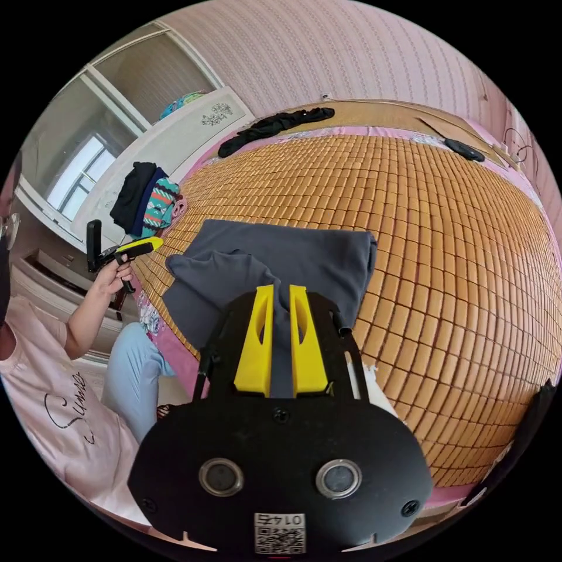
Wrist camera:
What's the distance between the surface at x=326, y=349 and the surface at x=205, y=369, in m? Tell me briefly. approx 0.056 m
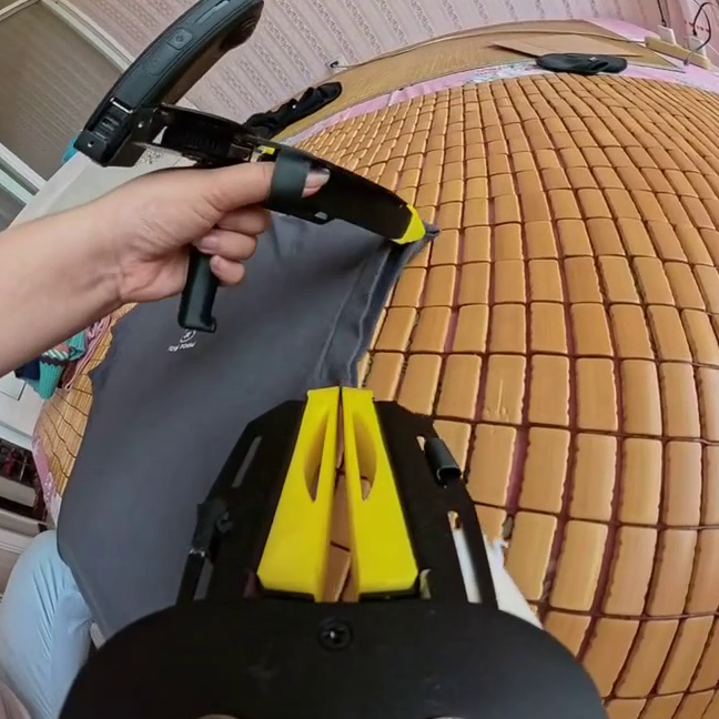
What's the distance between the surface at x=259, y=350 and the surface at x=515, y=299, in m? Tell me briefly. approx 0.190 m
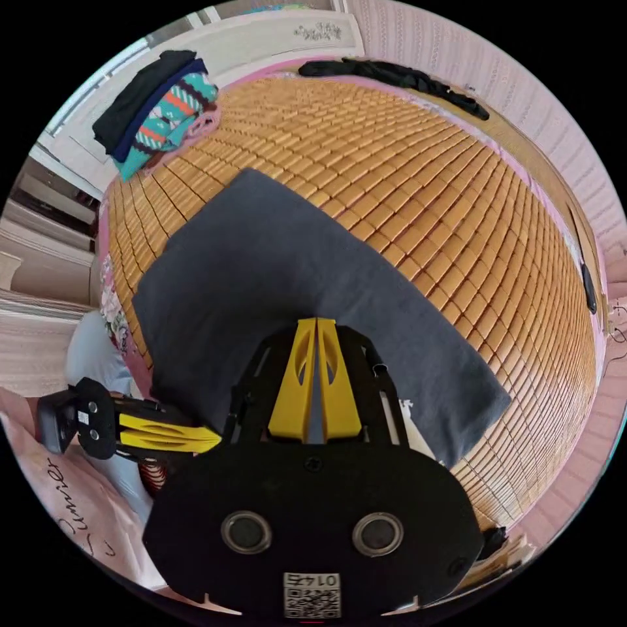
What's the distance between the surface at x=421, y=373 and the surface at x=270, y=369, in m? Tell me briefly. approx 0.137 m
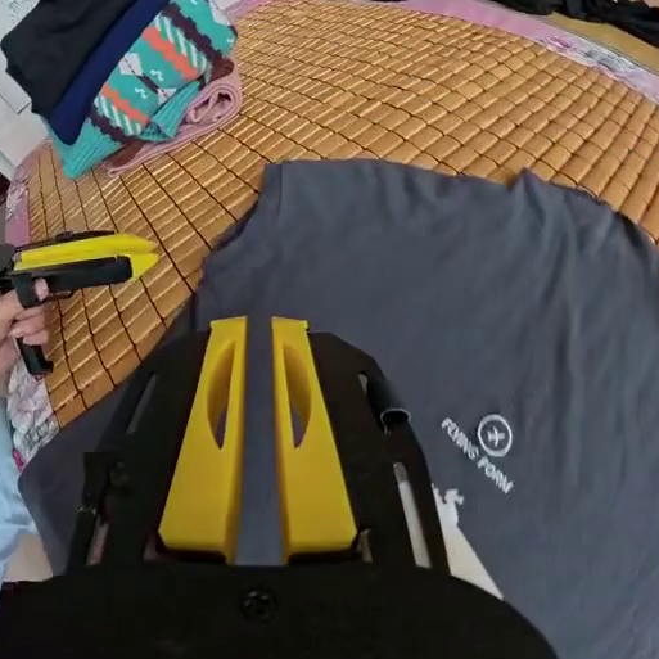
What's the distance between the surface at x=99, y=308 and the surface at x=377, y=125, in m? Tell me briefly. approx 0.360 m
